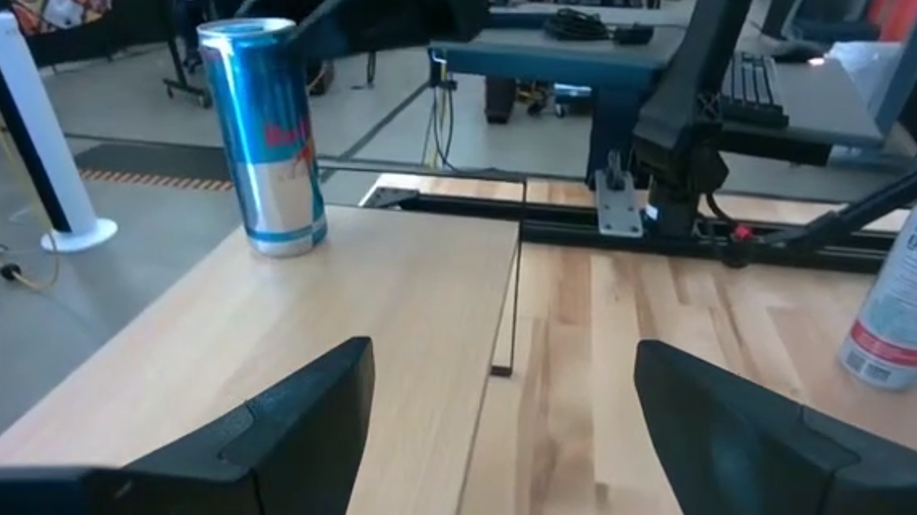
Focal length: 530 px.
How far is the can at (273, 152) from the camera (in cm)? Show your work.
Real size ≈ 13.7 cm
Edges: (244, 20), (296, 255)
Apparent size = √((296 - 244)² + (255 - 20)²) = 241 px
Distance from the camera = focal length × real size / apparent size = 530 × 13.7 / 241 = 30.1 cm
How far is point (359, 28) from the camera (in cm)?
28.1
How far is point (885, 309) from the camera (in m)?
0.402
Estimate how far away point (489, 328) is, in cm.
27.6
